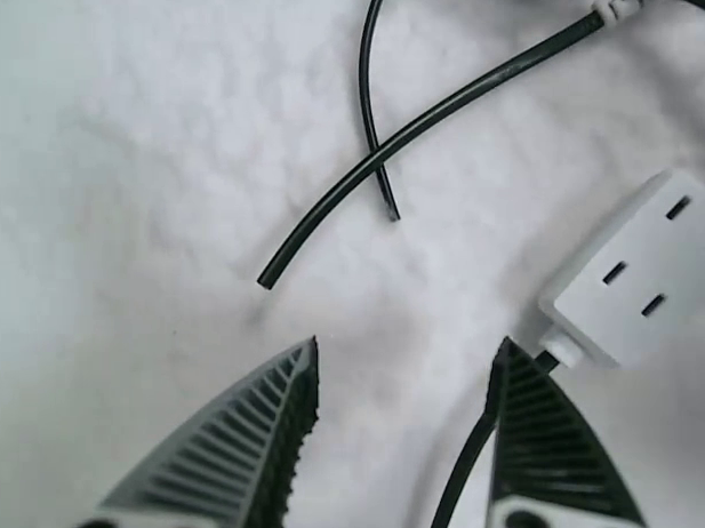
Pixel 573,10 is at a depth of 0.154 m.
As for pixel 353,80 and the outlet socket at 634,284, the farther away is pixel 353,80.
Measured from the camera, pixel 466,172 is 0.158 m away.
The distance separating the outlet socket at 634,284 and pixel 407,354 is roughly 0.067 m.
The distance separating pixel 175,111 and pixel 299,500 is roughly 0.136 m.
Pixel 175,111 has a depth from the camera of 0.179 m.
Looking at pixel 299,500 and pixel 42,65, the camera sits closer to pixel 299,500.
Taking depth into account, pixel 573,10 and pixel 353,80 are 0.069 m apart.
